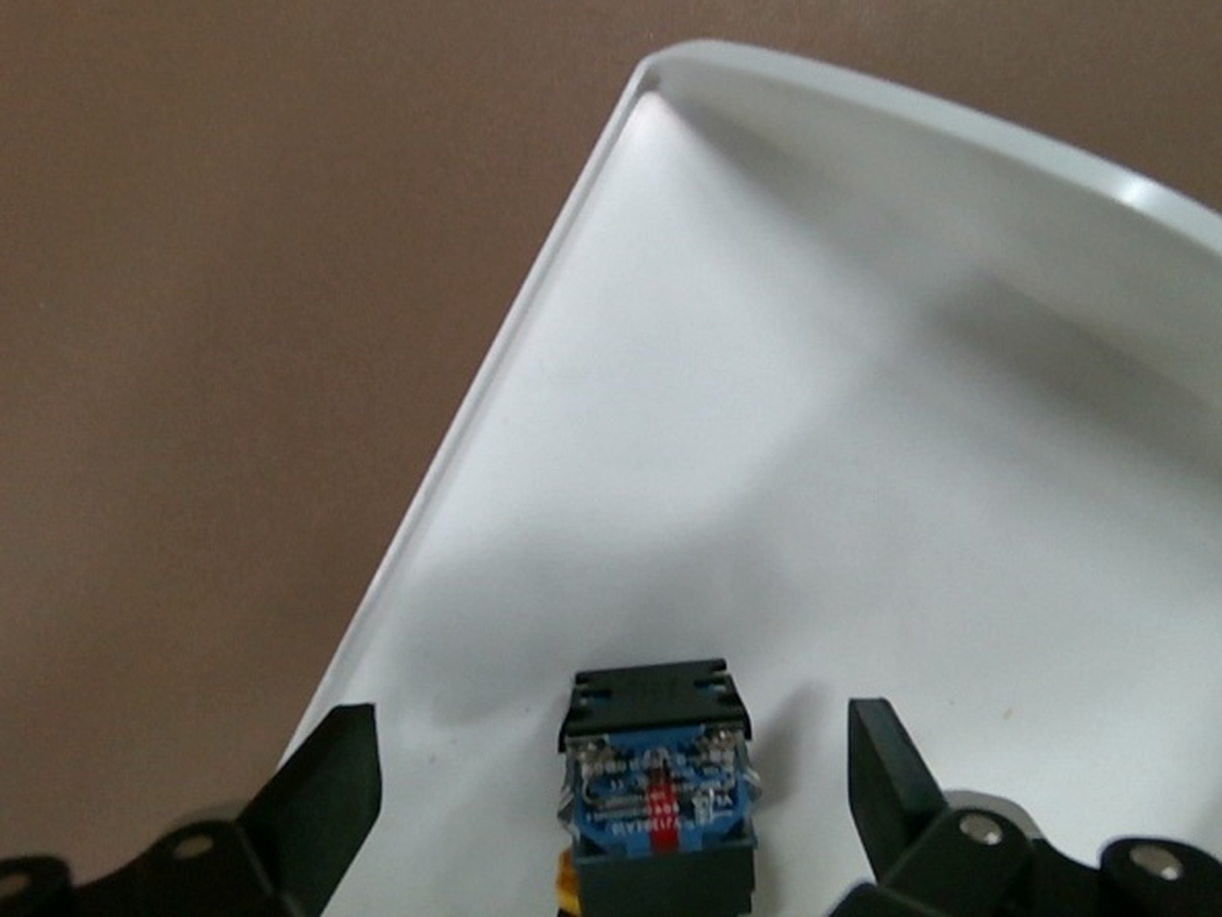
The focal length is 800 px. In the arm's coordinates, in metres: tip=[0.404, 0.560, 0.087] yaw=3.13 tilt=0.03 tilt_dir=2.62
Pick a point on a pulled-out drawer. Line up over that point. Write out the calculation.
Pulled-out drawer: at (870, 443)
Where the gripper would land: (612, 715)
Error right in the picture ~ 0.055 m
Error up in the picture ~ 0.055 m
Picture right, in the arm's axes = (cos(yaw), sin(yaw)) = (cos(3.13), sin(3.13)) = (-1.000, 0.012)
Picture up, in the arm's axes = (-sin(yaw), cos(yaw)) = (-0.012, -1.000)
Move = error right * picture right + error up * picture up = 0.055 * (-1.000, 0.012) + 0.055 * (-0.012, -1.000) = (-0.056, -0.054) m
Target = tip + move = (0.404, 0.560) + (-0.056, -0.054) = (0.348, 0.506) m
Length of the move = sqrt((-0.056)**2 + (-0.054)**2) = 0.078 m
Lined up before the move (within 0.02 m)? 0.078 >= 0.02, so no
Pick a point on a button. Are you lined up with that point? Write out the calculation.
Button: at (657, 792)
Where the gripper would land: (612, 715)
Error right in the picture ~ 0.009 m
Error up in the picture ~ -0.003 m
Picture right, in the arm's axes = (cos(yaw), sin(yaw)) = (cos(3.13), sin(3.13)) = (-1.000, 0.012)
Picture up, in the arm's axes = (-sin(yaw), cos(yaw)) = (-0.012, -1.000)
Move = error right * picture right + error up * picture up = 0.009 * (-1.000, 0.012) + (-0.003) * (-0.012, -1.000) = (-0.009, 0.003) m
Target = tip + move = (0.404, 0.560) + (-0.009, 0.003) = (0.395, 0.563) m
Length of the move = sqrt((-0.009)**2 + 0.003**2) = 0.009 m
Lined up (within 0.02 m)? 0.009 < 0.02, so yes
